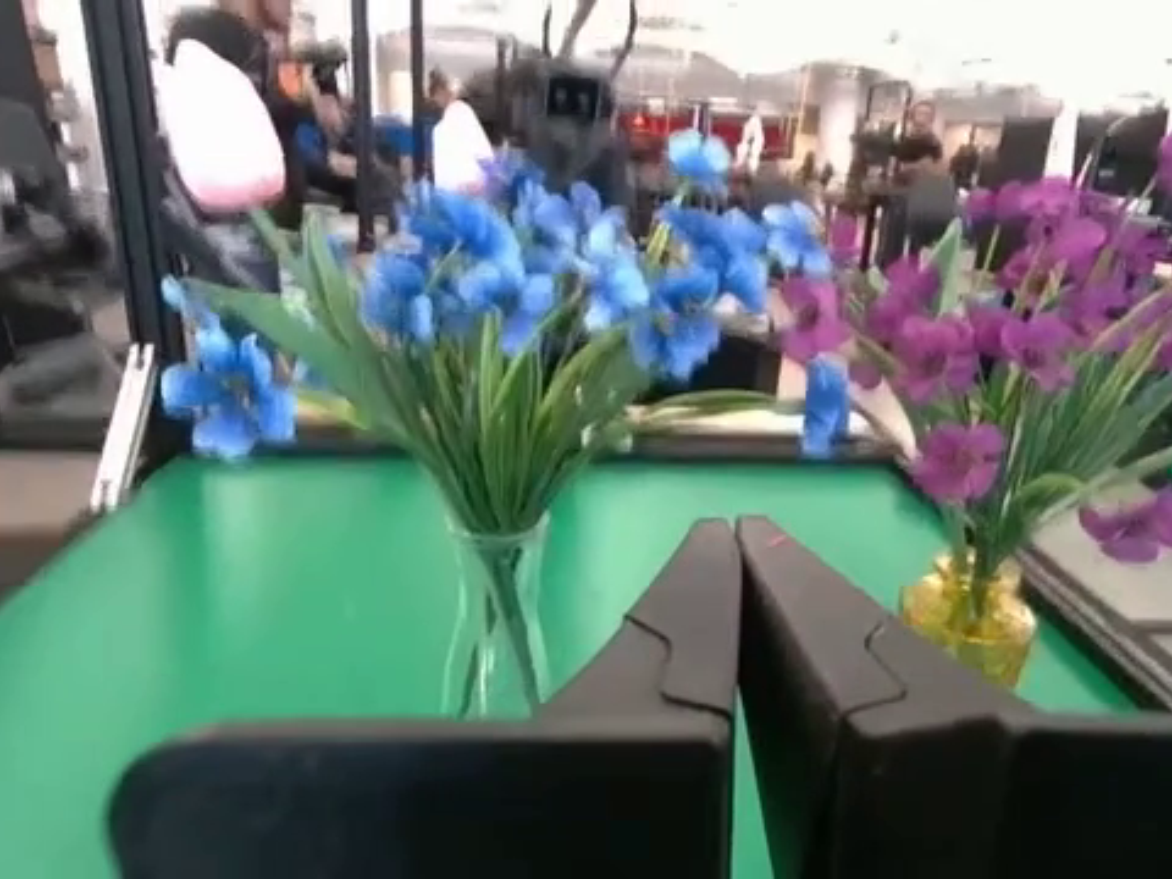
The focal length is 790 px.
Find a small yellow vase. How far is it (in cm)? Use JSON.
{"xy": [982, 631], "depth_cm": 41.4}
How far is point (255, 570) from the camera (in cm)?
56.8
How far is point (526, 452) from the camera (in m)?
0.32
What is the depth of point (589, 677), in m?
0.07
